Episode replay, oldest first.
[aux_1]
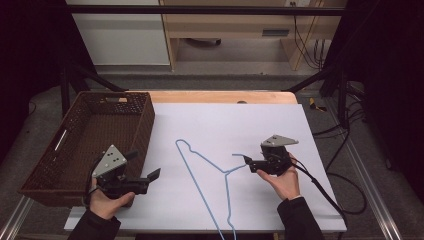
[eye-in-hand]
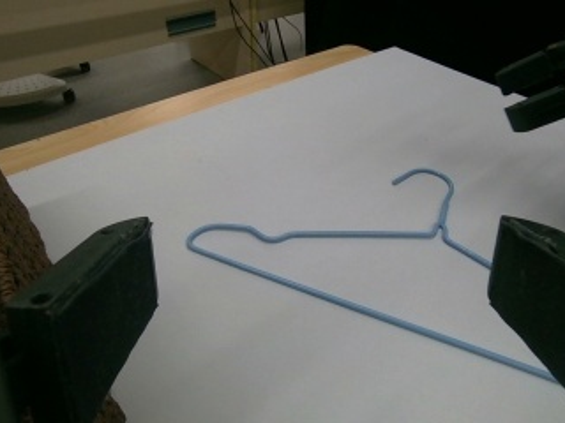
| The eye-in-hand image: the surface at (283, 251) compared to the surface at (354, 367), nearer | The surface at (354, 367) |
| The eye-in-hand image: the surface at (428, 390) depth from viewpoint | 240 millimeters |
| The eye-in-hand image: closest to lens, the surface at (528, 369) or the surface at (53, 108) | The surface at (528, 369) |
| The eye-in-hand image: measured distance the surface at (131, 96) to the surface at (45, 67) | 482 millimeters |
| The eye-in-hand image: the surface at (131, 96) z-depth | 1728 millimeters |
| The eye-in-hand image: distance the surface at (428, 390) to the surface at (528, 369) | 70 millimeters |
